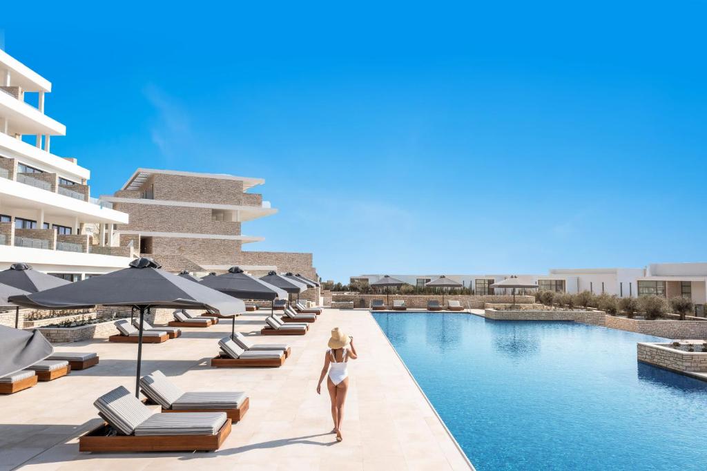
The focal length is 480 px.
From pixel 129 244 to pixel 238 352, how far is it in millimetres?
34872

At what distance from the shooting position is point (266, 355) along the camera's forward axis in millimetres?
10570

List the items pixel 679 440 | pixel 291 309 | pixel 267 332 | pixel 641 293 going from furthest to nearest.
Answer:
pixel 641 293
pixel 291 309
pixel 267 332
pixel 679 440

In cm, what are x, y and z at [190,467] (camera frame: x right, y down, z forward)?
(-165, 235, 489)

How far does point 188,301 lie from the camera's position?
19.2 ft

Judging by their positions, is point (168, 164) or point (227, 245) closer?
point (227, 245)

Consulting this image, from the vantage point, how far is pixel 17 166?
22453 millimetres

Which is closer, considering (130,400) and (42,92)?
(130,400)

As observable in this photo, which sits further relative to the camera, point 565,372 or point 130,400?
point 565,372

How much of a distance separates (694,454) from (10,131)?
107ft

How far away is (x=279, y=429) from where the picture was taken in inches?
243

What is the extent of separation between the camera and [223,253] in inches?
1774

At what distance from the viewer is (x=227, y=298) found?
23.5ft

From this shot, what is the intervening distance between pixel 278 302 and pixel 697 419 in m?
23.9

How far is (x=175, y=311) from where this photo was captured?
20.4 metres

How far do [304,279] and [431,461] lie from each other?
73.4ft

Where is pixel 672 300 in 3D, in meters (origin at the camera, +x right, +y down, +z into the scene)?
(16.01, 3.24, 24.17)

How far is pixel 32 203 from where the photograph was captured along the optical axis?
2323 cm

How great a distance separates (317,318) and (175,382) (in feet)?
49.1

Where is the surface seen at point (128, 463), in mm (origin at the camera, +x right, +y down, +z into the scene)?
(-2331, 2352, 4984)

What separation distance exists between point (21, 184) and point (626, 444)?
24.6 meters

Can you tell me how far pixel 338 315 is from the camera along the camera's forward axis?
26.4 m

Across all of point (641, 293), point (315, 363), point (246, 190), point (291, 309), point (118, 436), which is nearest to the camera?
point (118, 436)
